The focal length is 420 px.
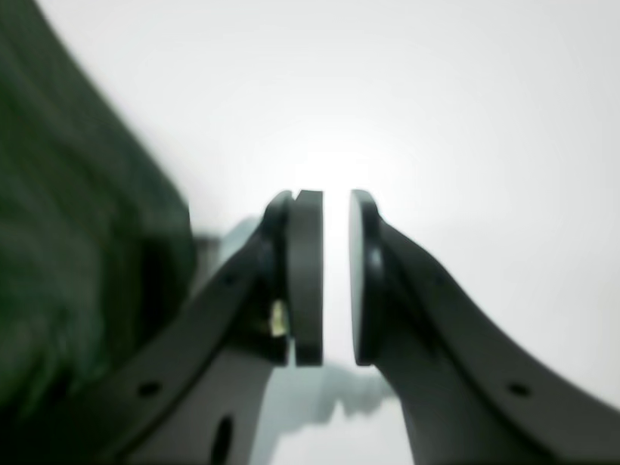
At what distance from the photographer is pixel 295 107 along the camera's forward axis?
0.573 feet

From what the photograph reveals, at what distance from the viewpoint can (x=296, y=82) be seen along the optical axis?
175 millimetres

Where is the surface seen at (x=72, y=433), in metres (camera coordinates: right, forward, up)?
(-0.028, 0.052, -0.024)

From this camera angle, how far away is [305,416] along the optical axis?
17.5 cm

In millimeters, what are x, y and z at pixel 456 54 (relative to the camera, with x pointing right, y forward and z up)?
(65, 180, 79)

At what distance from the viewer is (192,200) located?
0.561 feet

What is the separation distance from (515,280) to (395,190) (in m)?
0.070

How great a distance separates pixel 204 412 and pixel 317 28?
160 millimetres

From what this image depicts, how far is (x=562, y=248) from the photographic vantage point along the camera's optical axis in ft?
0.599

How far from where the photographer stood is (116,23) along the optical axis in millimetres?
170

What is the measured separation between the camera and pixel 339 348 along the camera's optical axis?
0.576ft

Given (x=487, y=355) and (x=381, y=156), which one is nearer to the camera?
(x=487, y=355)

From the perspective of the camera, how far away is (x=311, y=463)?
17.6cm

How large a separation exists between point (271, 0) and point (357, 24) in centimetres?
3.6

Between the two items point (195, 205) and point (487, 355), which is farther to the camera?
point (195, 205)

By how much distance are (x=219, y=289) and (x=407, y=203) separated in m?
0.114

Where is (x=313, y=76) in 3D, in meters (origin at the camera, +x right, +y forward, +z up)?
(0.002, 0.175, 0.065)

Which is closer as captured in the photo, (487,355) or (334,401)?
(487,355)

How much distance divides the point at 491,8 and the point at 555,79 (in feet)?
0.143

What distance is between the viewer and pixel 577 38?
0.596 feet

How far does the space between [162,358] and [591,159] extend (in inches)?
7.93
